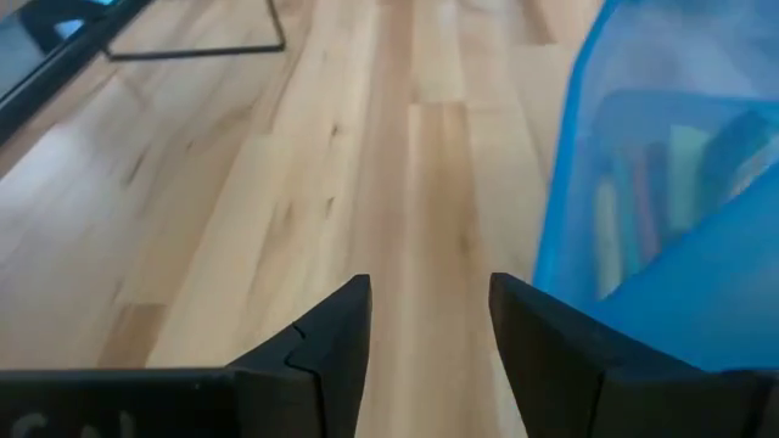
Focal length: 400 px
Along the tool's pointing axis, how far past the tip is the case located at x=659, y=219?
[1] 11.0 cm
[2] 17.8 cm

[1] 11.0 cm

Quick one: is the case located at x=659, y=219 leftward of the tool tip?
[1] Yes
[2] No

[2] No

